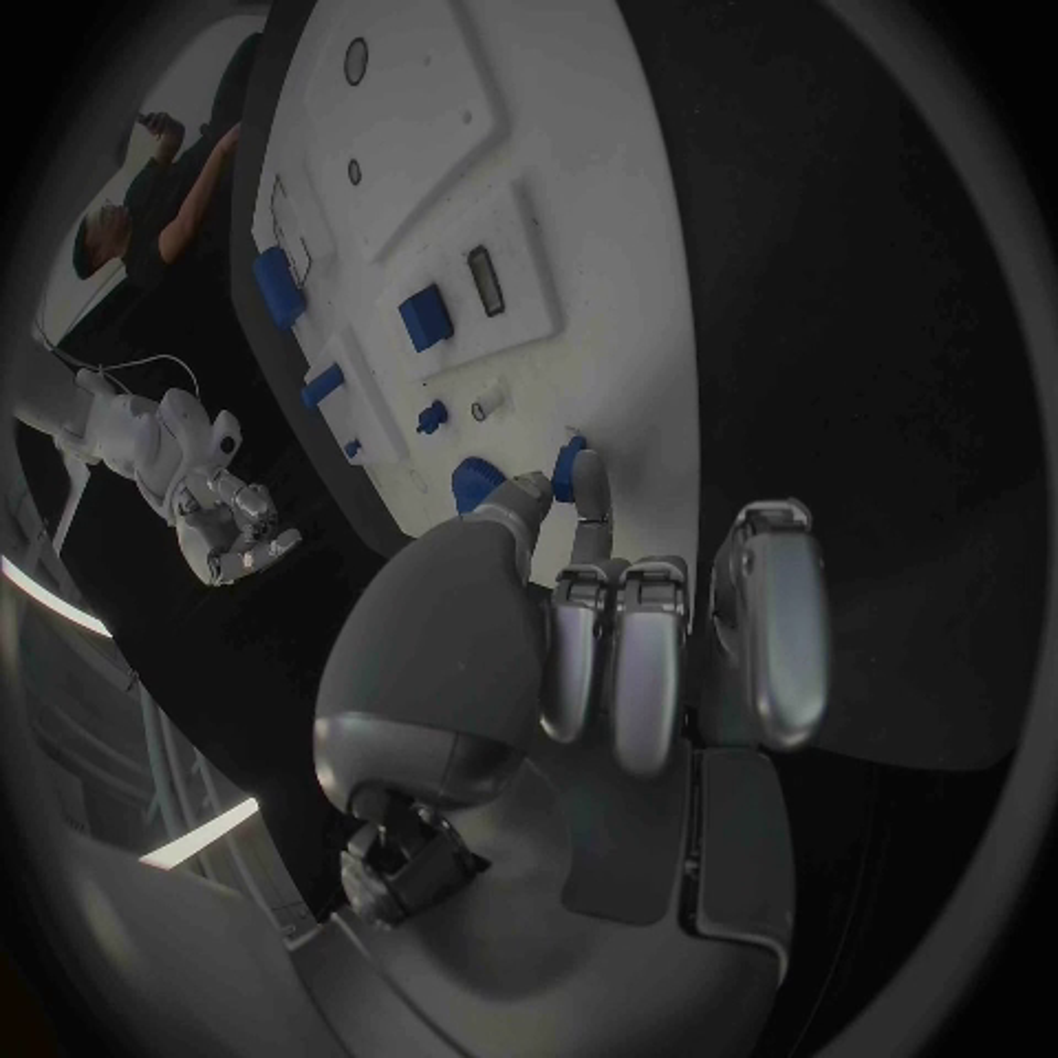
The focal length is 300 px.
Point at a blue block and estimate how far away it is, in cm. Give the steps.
Position in the image: (424, 314)
Edges: (416, 294), (436, 341)
Size in pixels = √((436 - 416)² + (341 - 294)²) = 51 px
Real size ≈ 2.0 cm
Distance from the camera = focal length · real size / size in pixels = 300 · 2.0 / 51 = 11.8 cm
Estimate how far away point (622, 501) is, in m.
0.145
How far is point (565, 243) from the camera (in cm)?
8.6
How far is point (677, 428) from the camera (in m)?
0.105
